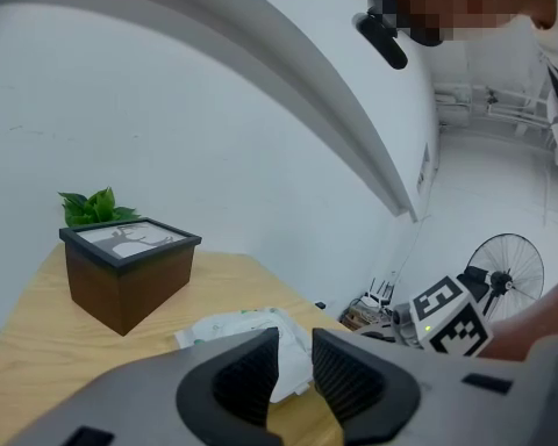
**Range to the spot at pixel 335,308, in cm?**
138.7 cm

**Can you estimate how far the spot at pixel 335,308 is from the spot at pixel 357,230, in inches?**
28.7 in

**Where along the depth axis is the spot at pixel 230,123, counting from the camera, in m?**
0.522 m

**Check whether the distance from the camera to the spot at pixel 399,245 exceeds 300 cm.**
no

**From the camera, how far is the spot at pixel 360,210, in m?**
1.188 m

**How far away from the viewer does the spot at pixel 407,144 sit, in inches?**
43.0 in

